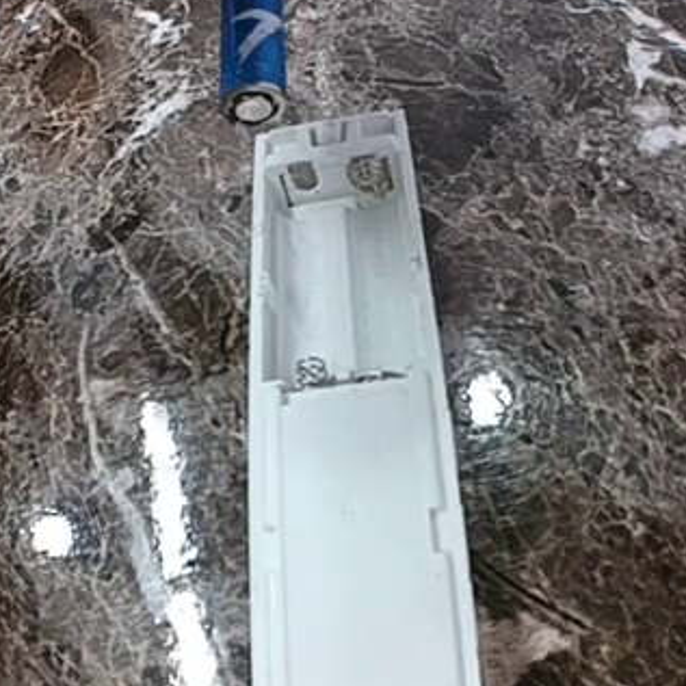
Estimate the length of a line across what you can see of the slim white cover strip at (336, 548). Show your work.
Actual size ≈ 2.9 cm
Edge pixels: (252, 555), (464, 540)
Size in the image = √((464 − 252)² + (555 − 540)²) = 213 px
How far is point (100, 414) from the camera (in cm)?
13.8
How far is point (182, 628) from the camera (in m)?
0.119
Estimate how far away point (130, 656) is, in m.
0.118
